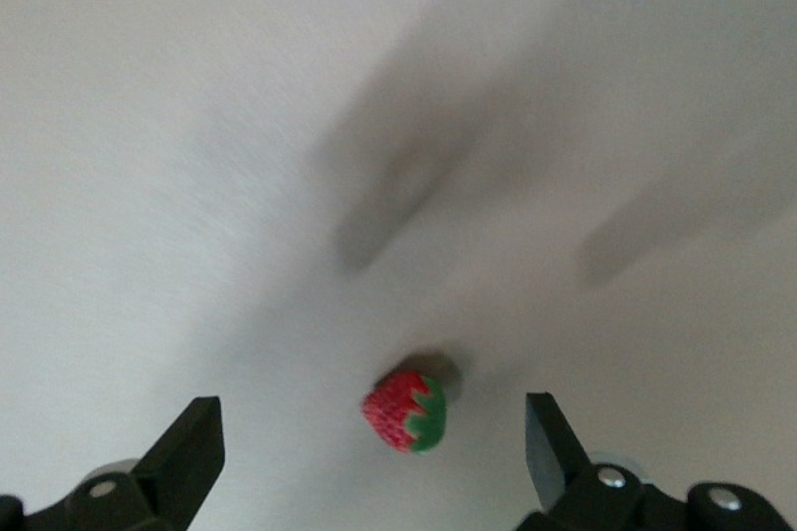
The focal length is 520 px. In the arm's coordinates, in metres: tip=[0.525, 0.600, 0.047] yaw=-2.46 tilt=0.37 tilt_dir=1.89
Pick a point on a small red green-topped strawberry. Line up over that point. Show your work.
Small red green-topped strawberry: pixel (403, 410)
Spot straight below the gripper: (395, 314)
Offset right in the picture ~ 0.005 m
Offset up in the picture ~ -0.030 m
Picture right, in the arm's axes = (cos(yaw), sin(yaw)) = (cos(-2.46), sin(-2.46)) = (-0.777, -0.630)
Picture up, in the arm's axes = (-sin(yaw), cos(yaw)) = (0.630, -0.777)
Move = offset right * picture right + offset up * picture up = 0.005 * (-0.777, -0.630) + (-0.030) * (0.630, -0.777) = (-0.023, 0.020) m
New position = tip + move = (0.525, 0.600) + (-0.023, 0.020) = (0.502, 0.620) m
Distance to move = sqrt((-0.023)**2 + 0.020**2) = 0.030 m
Lined up already (within 0.02 m)? 0.030 >= 0.02, so no
